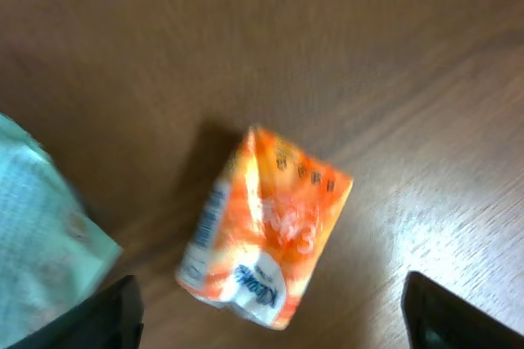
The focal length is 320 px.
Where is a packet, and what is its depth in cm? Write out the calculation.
Pixel: (274, 205)
Edge pixels: (228, 307), (299, 149)
Size in the image = sqrt((299 - 228)^2 + (307 - 149)^2) = 173 px
Physical size ≈ 7.5 cm
Distance = focal length * physical size / size in the image = 320 * 7.5 / 173 = 13.9 cm
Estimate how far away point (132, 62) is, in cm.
14.8
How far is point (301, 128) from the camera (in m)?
0.168
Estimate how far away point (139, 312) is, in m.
0.096
